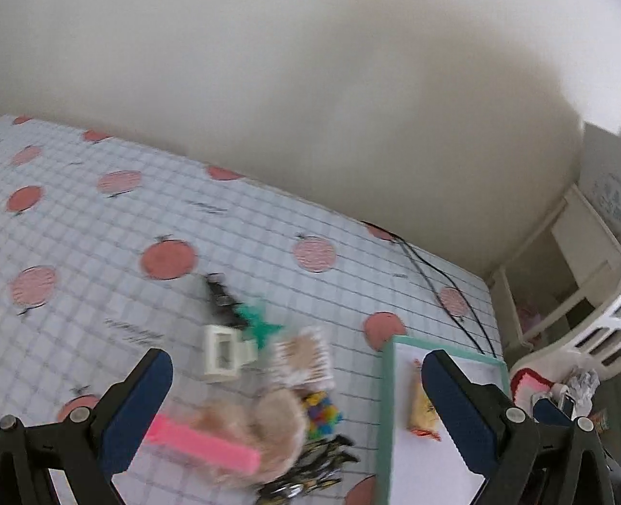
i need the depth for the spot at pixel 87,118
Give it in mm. ~381 mm.
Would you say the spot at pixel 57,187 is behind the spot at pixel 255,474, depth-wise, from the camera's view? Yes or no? Yes.
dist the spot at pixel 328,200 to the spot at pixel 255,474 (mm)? ~415 mm.
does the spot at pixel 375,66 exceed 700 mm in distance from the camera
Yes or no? No.
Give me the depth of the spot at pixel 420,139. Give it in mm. ~411 mm.
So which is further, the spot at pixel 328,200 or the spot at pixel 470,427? The spot at pixel 328,200.
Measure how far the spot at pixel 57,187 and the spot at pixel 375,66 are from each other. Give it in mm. ~475 mm.
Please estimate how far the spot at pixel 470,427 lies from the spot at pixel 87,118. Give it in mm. ~619 mm.
